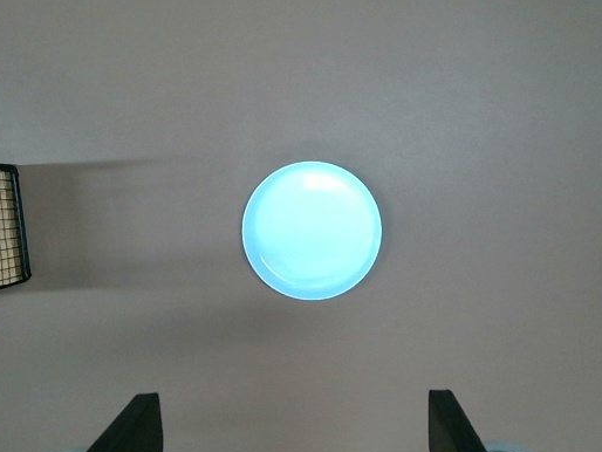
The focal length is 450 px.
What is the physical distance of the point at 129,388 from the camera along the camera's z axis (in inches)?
25.54

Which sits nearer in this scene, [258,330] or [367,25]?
[367,25]

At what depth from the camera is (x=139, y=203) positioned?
0.626 meters

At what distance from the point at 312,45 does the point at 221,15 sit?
12.3cm

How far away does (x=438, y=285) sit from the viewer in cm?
61.2

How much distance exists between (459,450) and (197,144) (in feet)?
1.837

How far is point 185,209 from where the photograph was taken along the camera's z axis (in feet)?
2.045

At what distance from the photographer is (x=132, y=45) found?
609 millimetres

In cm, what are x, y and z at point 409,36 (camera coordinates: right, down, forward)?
(14.2, -24.7, 58.7)

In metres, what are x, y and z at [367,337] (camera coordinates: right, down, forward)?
(0.092, 0.156, 0.624)

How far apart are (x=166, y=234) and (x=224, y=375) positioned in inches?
8.36

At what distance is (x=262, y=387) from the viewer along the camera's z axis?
25.13 inches

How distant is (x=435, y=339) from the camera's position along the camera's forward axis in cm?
61.9

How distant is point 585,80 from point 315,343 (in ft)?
1.658

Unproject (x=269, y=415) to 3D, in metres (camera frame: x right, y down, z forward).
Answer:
(-0.044, 0.269, 0.641)

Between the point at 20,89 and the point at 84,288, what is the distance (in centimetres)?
27.9

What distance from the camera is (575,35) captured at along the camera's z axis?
1.884ft

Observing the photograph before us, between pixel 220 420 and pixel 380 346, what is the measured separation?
0.251m

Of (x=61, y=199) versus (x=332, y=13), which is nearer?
(x=332, y=13)

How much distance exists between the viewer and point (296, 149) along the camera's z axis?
1.996 feet

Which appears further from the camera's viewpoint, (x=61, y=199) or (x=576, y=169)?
(x=61, y=199)
